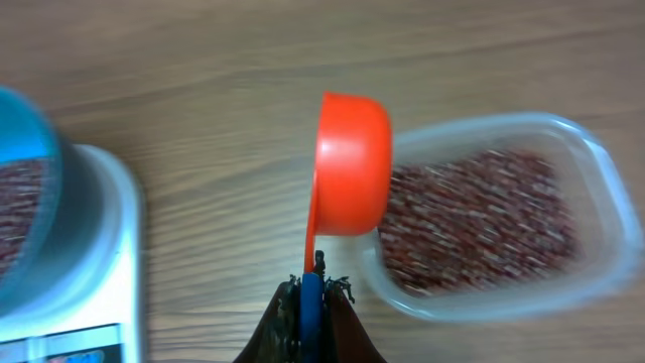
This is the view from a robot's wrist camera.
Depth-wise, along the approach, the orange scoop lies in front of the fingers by 1 inch.
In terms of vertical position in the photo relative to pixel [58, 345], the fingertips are further up.
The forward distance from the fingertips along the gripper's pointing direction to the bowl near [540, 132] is 6 inches.
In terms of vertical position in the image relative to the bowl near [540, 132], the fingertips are further down.
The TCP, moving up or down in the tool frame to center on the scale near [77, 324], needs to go 5 inches down.
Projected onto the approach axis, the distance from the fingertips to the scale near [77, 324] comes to 4 inches.
